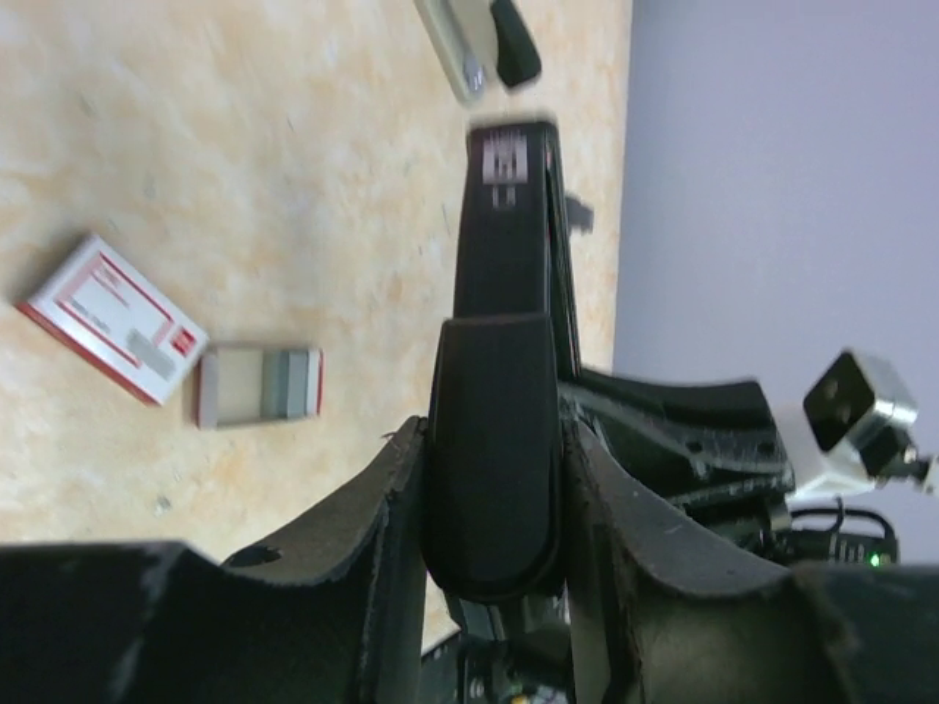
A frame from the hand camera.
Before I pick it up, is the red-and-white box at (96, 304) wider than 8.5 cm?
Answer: no
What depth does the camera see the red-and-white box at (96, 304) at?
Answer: approx. 25.0 cm
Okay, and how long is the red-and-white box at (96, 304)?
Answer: approx. 6.8 cm
